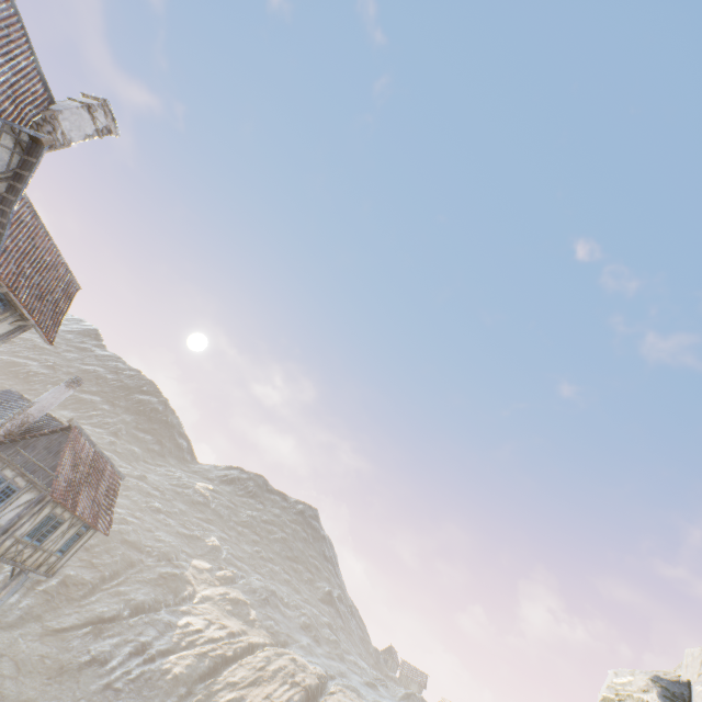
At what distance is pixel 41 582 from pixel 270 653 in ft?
90.1

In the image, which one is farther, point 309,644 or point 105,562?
point 309,644

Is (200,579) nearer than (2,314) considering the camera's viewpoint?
No

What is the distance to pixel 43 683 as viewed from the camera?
27.6 metres

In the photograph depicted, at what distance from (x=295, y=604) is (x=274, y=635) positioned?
65.1ft

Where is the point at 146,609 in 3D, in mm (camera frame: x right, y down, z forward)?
(-24296, 30679, 41688)

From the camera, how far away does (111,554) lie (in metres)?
46.4

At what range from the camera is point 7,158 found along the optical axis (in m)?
10.8

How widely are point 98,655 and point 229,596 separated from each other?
2671 centimetres

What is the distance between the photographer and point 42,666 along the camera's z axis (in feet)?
94.4

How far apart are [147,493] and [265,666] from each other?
46107mm

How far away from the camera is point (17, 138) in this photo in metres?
10.8

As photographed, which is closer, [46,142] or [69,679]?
[46,142]

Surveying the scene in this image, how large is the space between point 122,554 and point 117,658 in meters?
17.6

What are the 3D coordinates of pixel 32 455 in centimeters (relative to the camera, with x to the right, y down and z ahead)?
(-1638, 539, 1805)

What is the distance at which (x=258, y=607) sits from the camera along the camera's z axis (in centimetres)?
5853

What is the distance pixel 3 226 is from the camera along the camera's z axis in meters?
11.0

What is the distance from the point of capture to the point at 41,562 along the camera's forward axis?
18703 millimetres

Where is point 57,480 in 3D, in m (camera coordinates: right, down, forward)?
(-14.41, 6.38, 17.23)

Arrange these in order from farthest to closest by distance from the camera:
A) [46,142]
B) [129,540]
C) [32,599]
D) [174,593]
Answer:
[129,540], [174,593], [32,599], [46,142]

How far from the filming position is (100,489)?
71.0 feet

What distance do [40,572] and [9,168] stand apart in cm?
2027

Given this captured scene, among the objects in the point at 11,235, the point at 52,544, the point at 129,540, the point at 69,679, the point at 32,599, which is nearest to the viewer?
the point at 11,235
